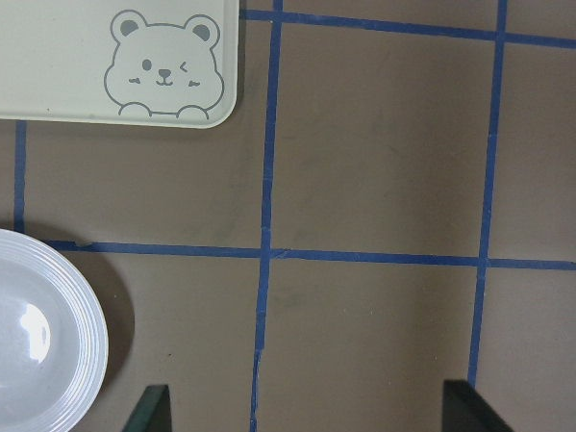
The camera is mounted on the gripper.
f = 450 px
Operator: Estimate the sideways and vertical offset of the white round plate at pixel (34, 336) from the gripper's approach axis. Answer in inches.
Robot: Shift 9.8 in to the left and 3.1 in down.
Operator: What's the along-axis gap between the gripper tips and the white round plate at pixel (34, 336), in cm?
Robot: About 27.7 cm along the axis.
